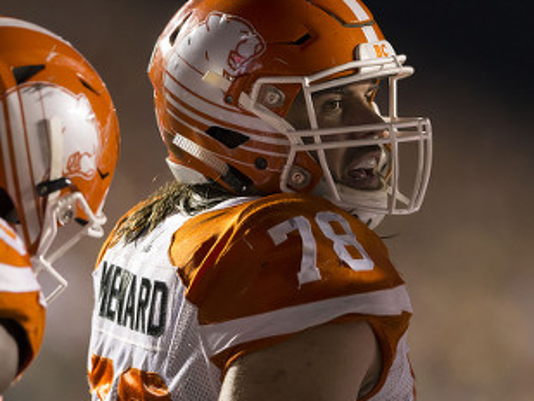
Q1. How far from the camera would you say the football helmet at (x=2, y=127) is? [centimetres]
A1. About 188.5cm.

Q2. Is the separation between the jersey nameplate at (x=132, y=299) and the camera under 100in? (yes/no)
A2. yes

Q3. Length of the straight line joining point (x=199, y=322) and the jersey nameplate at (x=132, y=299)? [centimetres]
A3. 17.0cm or so.

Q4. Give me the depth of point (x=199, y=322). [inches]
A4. About 79.1in from the camera.

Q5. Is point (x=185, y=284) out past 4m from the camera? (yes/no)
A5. no

